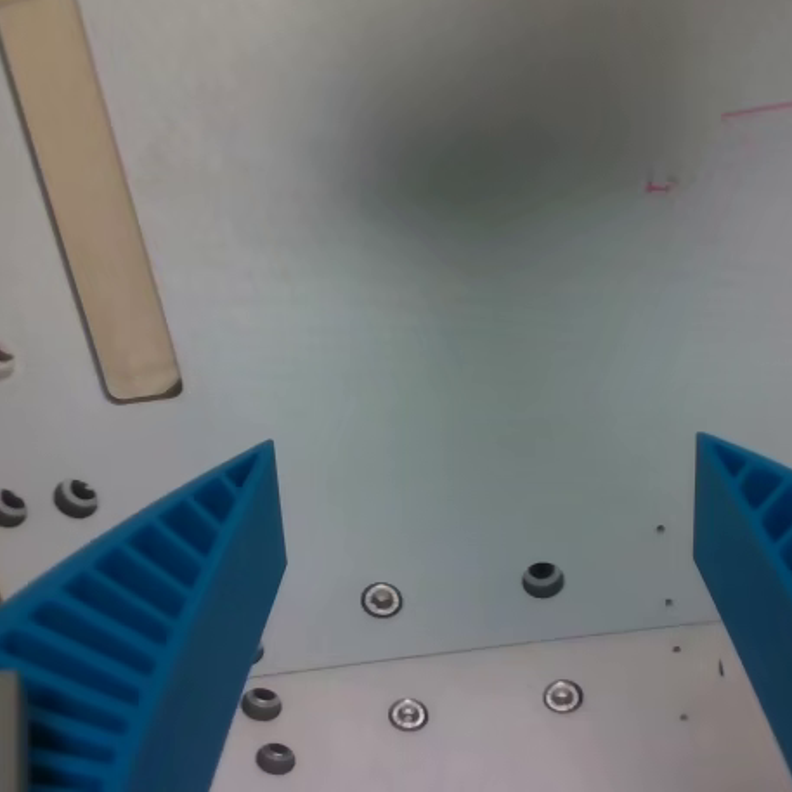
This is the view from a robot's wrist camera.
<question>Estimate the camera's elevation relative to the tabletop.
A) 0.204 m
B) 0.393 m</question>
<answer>B) 0.393 m</answer>
